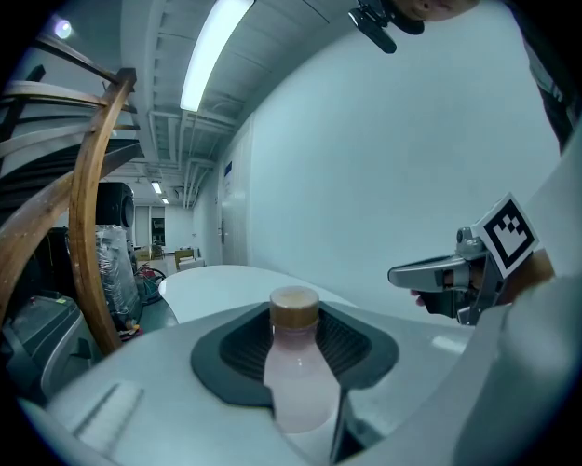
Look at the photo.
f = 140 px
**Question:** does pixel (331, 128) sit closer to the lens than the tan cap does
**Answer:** no

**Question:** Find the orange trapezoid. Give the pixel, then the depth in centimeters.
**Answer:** I can't find the orange trapezoid in this picture.

